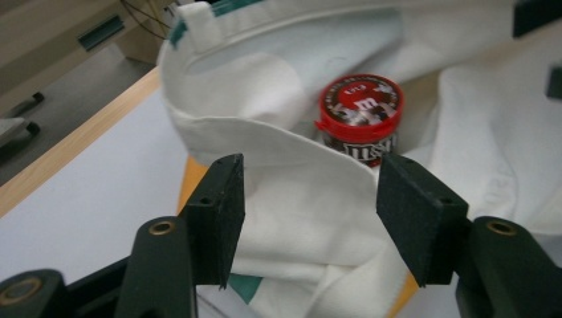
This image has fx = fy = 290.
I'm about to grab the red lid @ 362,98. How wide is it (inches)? 2.4 in.
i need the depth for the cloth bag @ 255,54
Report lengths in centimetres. 24.7 cm.
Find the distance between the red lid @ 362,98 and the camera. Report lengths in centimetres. 22.0 cm.
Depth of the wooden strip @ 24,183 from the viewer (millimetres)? 383 mm.
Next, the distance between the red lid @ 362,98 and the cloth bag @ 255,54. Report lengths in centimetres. 9.9 cm.
